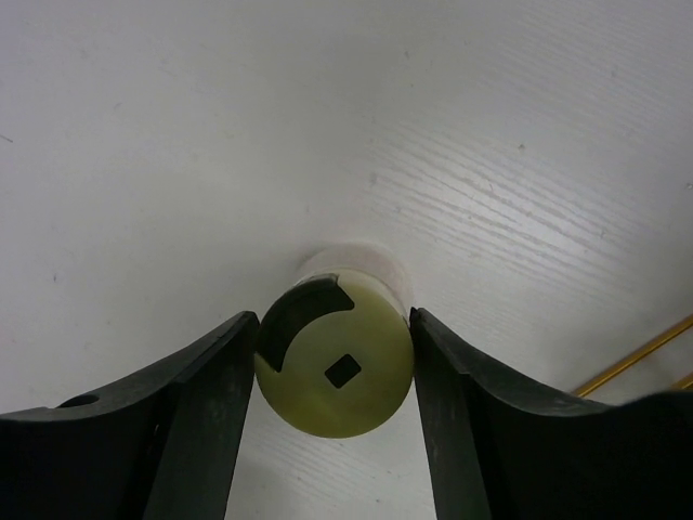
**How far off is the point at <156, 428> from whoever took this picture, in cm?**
~7 centimetres

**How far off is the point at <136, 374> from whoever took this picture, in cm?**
~9 centimetres

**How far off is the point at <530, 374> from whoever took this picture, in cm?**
~22 centimetres

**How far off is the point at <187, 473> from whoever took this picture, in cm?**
~9 centimetres

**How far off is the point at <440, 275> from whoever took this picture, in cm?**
~22 centimetres

